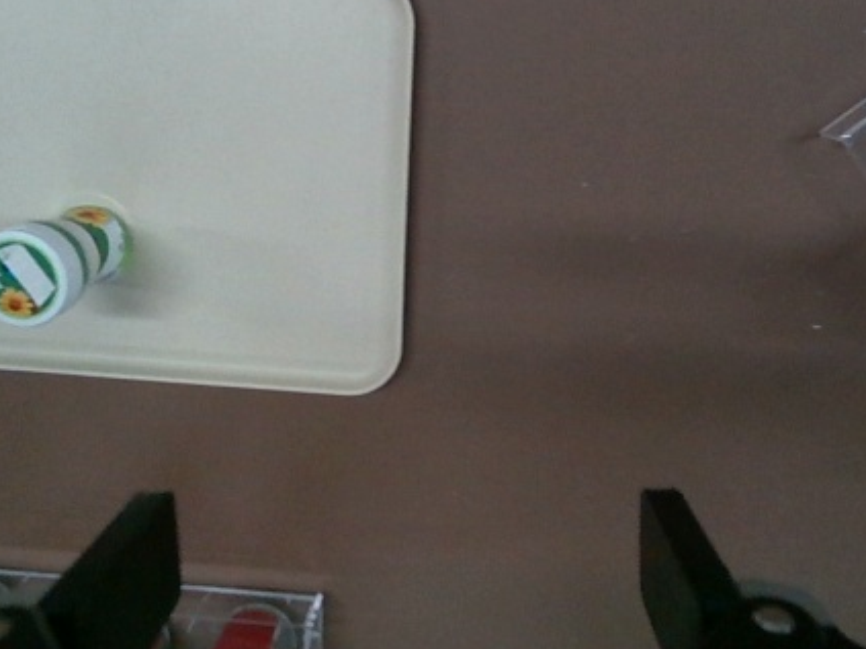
How far across, left or right, is the tray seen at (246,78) from the jaws? Use cm. Use signs: + is right.
-12.4
Should the hand be moved left or right to match up with the gum?
left
How far forward, along the gripper's axis, is the gum from the tips of the jaws? Use cm.
27.3
Tell me whether the tray is above or below the gripper axis in the wrist view, and how far. Use cm. Count down as positive.
-9.9
